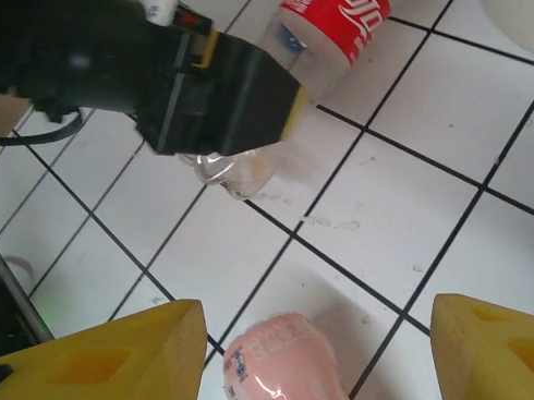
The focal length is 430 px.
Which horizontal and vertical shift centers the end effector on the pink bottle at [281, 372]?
1.6 cm to the left / 13.0 cm down.
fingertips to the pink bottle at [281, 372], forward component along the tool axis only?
Approximately 8.6 cm.
